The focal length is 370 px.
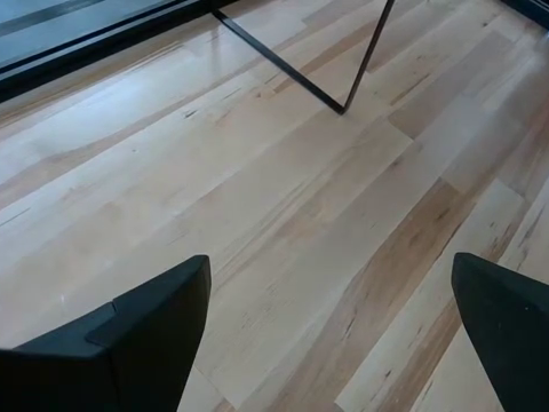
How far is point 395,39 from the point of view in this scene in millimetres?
468

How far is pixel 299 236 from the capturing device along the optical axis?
30.7 cm

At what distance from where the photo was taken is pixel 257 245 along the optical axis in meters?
0.298

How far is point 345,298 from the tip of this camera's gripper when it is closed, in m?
0.188

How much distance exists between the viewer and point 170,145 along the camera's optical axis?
1.100 feet

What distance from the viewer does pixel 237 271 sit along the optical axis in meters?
0.285

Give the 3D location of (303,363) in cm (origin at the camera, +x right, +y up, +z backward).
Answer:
(2.1, -11.0, -25.7)

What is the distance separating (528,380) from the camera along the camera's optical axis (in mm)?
72

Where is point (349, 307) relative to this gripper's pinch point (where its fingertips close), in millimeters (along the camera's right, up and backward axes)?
(41, -58, -173)

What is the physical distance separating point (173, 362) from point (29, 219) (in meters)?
0.257

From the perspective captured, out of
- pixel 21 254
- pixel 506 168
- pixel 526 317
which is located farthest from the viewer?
pixel 506 168

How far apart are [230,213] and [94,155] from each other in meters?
0.125

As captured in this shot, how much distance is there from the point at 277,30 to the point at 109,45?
18.5 centimetres

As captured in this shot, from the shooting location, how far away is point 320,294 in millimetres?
284

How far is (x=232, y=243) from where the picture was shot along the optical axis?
296 millimetres

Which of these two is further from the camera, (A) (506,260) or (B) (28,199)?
(A) (506,260)

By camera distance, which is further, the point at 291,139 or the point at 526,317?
the point at 291,139

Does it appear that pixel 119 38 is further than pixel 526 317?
Yes

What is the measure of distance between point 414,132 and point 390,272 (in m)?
0.170

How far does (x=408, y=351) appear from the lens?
0.270 m

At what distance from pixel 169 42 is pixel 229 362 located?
0.327m

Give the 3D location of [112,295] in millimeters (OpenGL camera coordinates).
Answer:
(-112, -63, -265)

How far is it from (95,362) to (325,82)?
1.287 ft

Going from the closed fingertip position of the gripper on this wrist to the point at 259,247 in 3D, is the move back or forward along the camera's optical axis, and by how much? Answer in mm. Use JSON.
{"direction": "forward", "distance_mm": 189}

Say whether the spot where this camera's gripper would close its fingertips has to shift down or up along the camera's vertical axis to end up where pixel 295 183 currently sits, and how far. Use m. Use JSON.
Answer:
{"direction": "up", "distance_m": 0.040}

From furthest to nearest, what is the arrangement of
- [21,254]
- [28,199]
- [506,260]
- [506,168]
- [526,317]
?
[506,168] → [506,260] → [28,199] → [21,254] → [526,317]

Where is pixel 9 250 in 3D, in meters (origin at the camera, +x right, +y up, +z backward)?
(-0.186, -0.031, -0.271)
